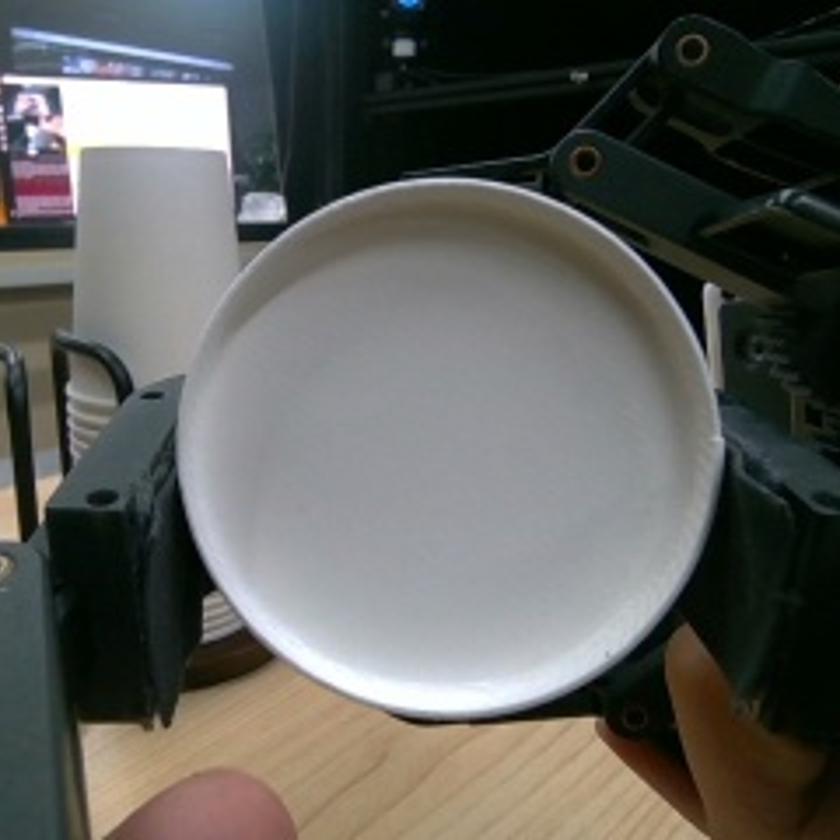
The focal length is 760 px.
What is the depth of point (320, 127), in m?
1.451
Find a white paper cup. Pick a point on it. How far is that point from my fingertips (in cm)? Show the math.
Where the fingertips would meet: pixel (417, 433), depth ≈ 11.2 cm
White paper cup: pixel (449, 428), depth ≈ 8.9 cm
Forward = object depth − fingertip depth = 8.9 − 11.2 = -2.3 cm
Right of the fingertips ≈ 0.2 cm
Down from the fingertips ≈ -0.1 cm
Total distance = √(forward² + right² + down²) = √((-2.3)² + 0.2² + (-0.1)²) = 2.3 cm
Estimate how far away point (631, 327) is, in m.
0.089
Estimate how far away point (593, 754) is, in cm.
25.8
